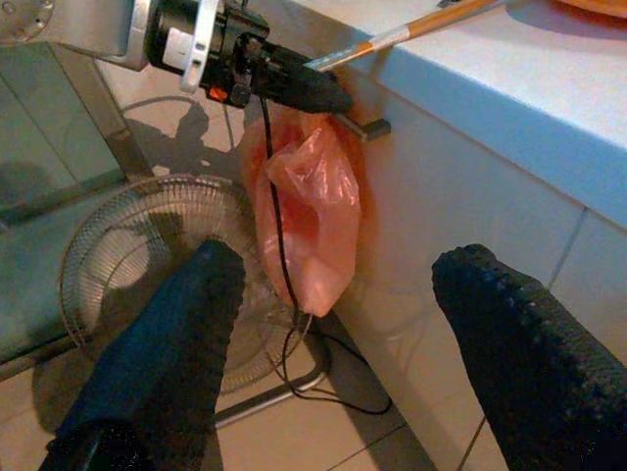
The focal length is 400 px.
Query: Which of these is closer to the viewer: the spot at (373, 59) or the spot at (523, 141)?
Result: the spot at (523, 141)
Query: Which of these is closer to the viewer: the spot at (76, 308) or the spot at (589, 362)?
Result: the spot at (589, 362)
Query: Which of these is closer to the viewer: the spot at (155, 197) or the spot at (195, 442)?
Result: the spot at (195, 442)
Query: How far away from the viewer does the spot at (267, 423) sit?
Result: 82.1 cm
